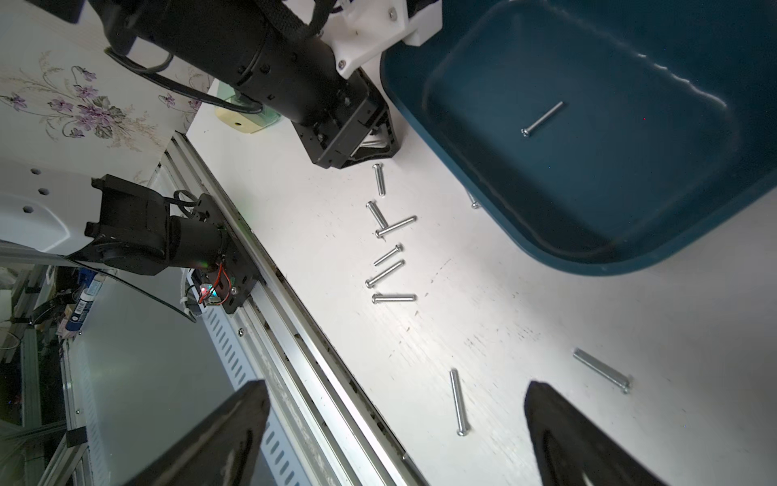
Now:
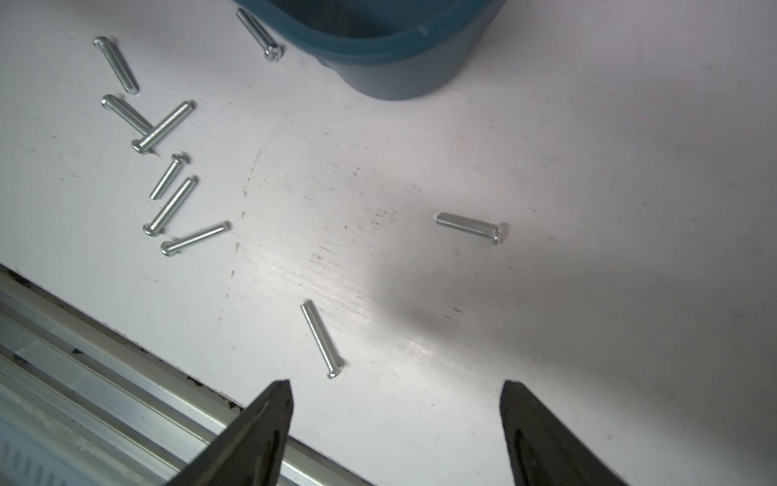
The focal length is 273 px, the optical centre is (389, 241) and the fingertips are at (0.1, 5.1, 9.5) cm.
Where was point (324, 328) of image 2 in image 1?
[461, 395]
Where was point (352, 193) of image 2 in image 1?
[508, 308]
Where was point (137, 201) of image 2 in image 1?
[364, 263]
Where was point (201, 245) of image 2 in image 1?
[394, 303]
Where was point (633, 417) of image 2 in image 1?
out of view
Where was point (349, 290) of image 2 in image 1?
[488, 376]
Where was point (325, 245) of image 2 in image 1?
[478, 336]
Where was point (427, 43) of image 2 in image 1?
[603, 274]
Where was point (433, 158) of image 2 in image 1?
[580, 307]
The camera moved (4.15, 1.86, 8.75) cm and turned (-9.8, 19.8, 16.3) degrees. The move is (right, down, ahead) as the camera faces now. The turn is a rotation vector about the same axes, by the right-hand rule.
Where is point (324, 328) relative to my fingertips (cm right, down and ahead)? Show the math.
Match in image 1: (461, 395)
Lens distortion: small
Without the rotation = (461, 395) rotated by (9.8, -19.8, -16.3) degrees = (394, 323)
Disparity in x = 394 - 324 = 70 px
Pixels from centre = 394 - 389 = 5 px
Depth = (focal length · move right - pixels from centre · move ahead) / disparity = (273 · 4.15 - 5 · 8.75) / 70 = (1132.95 - 43.75) / 70 = 1089.2 / 70 = 15.6 cm
Right of the camera ≈ -3.7 cm
Down from the camera ≈ 4.6 cm
Offset = (right, down, depth) - fingertips = (-3.7, 4.6, 15.6) - (0.1, 5.1, 9.5) = (-3.8, -0.5, 6.1) cm
Between the fingers? no
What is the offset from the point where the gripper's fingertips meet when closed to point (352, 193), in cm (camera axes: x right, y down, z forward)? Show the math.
Match in image 1: (508, 308)
Lens distortion: small
Without the rotation = (508, 308) rotated by (9.8, -19.8, -16.3) degrees = (413, 237)
Disparity in x = 413 - 352 = 61 px
Pixels from centre = 413 - 389 = 24 px
Depth = (focal length · move right - pixels from centre · move ahead) / disparity = (273 · 4.15 - 24 · 8.75) / 61 = (1132.95 - 210) / 61 = 922.95 / 61 = 15.1 cm
Right of the camera ≈ -2.0 cm
Down from the camera ≈ -2.5 cm
Offset = (right, down, depth) - fingertips = (-2.0, -2.5, 15.1) - (0.1, 5.1, 9.5) = (-2.1, -7.6, 5.6) cm
Between the fingers? no
